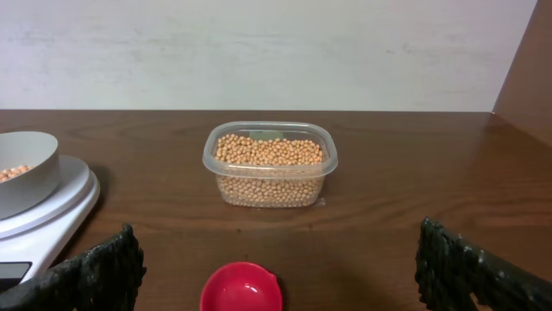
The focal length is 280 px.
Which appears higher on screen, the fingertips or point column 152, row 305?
the fingertips
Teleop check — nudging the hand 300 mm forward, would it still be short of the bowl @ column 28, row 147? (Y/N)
N
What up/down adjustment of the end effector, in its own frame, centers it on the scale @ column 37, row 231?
down: 0.112 m
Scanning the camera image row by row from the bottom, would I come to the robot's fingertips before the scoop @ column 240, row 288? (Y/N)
N
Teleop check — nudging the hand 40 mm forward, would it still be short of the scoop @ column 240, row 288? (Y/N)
Y
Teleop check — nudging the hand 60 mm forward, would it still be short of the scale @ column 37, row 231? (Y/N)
Y
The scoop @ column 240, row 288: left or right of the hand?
left
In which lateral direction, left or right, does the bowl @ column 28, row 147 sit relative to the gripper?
left
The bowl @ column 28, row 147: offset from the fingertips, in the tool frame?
left: 0.287 m, down: 0.055 m, forward: 0.222 m
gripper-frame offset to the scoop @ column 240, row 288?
left: 0.029 m, down: 0.133 m, forward: 0.098 m
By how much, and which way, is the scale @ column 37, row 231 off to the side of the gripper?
left: 0.234 m
